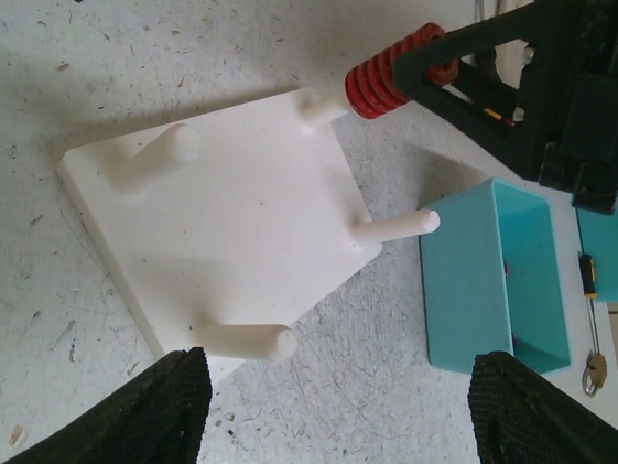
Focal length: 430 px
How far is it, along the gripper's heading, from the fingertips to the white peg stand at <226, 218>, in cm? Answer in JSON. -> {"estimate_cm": 12.3}
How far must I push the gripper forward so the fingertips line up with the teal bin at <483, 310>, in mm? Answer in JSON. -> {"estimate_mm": 174}
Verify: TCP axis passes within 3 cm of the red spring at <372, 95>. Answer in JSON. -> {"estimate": false}
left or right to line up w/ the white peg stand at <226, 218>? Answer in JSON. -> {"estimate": "left"}
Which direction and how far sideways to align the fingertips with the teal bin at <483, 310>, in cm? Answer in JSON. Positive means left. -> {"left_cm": -9.6}
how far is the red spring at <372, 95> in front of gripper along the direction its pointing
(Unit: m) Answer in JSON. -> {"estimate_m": 0.145}
